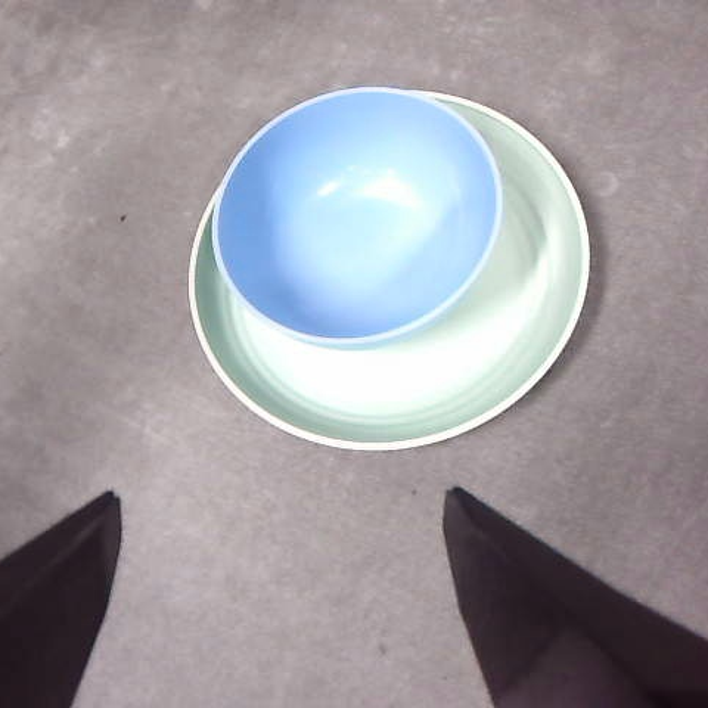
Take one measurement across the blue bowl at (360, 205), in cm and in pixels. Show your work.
Physical size ≈ 13.6 cm
Edge pixels: (259, 313), (458, 115)
Size in the image = √((458 - 259)² + (313 - 115)²) = 281 px
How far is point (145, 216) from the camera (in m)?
0.411
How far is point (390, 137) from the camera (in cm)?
36.4
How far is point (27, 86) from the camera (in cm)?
47.0
